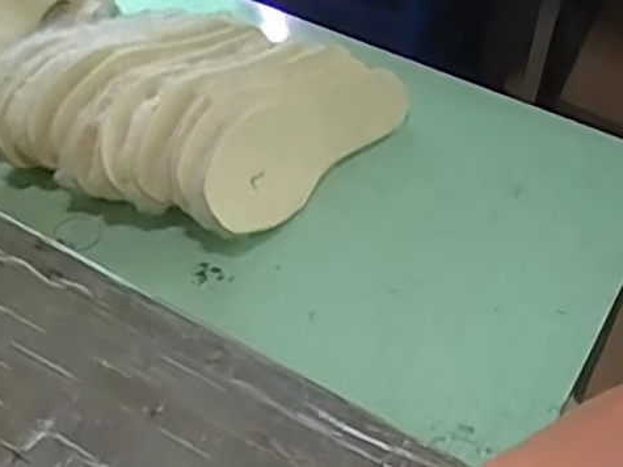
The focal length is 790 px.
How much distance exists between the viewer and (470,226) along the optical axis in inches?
29.06

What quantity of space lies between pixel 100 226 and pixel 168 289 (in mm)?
103

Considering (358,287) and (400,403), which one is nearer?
(400,403)

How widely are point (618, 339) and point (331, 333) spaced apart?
4.417 feet

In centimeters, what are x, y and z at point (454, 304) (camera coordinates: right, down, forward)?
(12.2, 6.1, 67.1)

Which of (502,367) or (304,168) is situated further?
(304,168)

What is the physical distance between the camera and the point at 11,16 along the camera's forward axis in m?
0.88

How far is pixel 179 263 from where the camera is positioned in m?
0.68

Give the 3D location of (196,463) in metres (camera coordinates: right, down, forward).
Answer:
(-0.072, 0.145, 0.502)

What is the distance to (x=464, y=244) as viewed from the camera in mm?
720

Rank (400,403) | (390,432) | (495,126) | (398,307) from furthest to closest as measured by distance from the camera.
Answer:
(495,126)
(398,307)
(400,403)
(390,432)

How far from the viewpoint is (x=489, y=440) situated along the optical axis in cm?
57.4

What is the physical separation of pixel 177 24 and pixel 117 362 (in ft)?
1.27

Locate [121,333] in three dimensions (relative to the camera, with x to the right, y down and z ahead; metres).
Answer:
(-0.134, 0.071, 0.567)

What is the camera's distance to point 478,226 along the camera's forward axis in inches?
29.14

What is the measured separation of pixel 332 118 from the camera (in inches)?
31.02

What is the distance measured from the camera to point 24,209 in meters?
0.74

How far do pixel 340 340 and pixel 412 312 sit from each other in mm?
71

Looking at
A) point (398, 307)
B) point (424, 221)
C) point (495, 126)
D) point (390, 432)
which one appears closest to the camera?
point (390, 432)

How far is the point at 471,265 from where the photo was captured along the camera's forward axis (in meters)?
0.70

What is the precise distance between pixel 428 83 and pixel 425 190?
0.557 feet

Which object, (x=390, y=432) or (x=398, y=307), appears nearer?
(x=390, y=432)

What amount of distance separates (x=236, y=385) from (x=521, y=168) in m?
0.40
